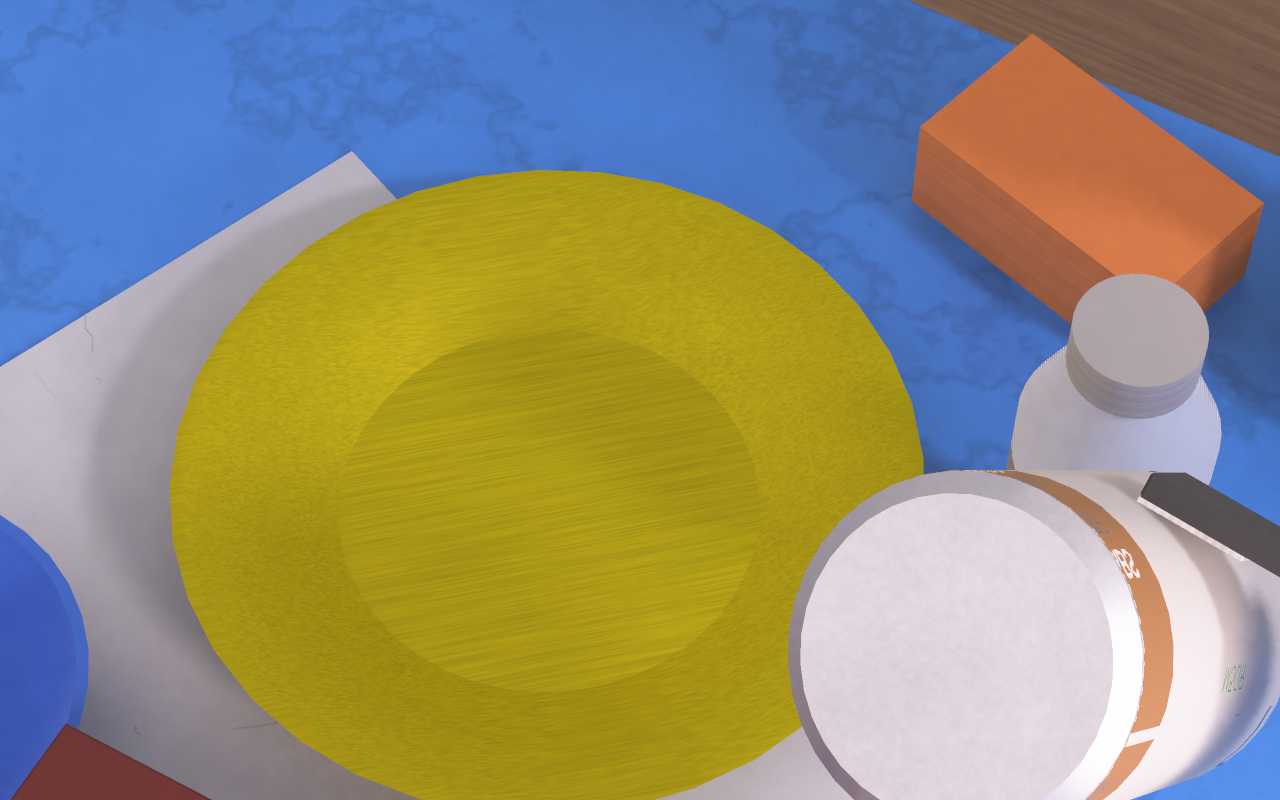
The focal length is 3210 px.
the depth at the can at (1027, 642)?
559 millimetres from the camera.
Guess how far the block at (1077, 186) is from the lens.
Depth: 841 millimetres.
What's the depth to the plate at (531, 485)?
Maybe 826 millimetres.
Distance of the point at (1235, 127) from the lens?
The point at (1235, 127) sits about 1732 millimetres away.
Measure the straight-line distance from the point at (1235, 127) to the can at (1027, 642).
Roughly 1215 millimetres.
